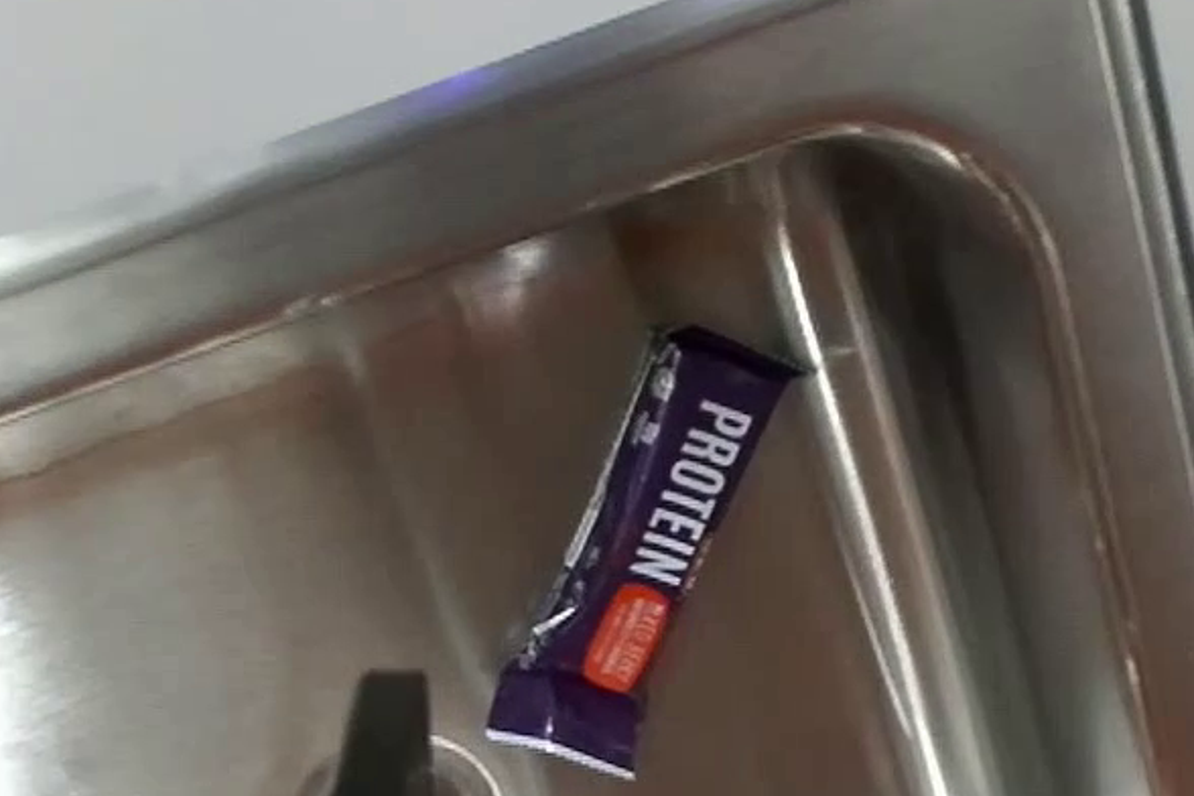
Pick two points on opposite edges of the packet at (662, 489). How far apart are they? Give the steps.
Actual span ≈ 13.5 cm
Edge pixels: (554, 753), (725, 338)
Apparent span = √((725 − 554)² + (753 − 338)²) = 449 px
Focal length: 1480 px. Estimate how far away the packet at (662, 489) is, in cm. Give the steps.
Distance = focal length × actual span / apparent span = 1480 × 13.5 / 449 = 44.5 cm
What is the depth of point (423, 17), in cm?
31.1
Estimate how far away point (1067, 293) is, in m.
0.337
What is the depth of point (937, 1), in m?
0.311
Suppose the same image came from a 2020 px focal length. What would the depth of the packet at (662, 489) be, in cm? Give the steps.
Distance = focal length × actual span / apparent span = 2020 × 13.5 / 449 = 60.7 cm
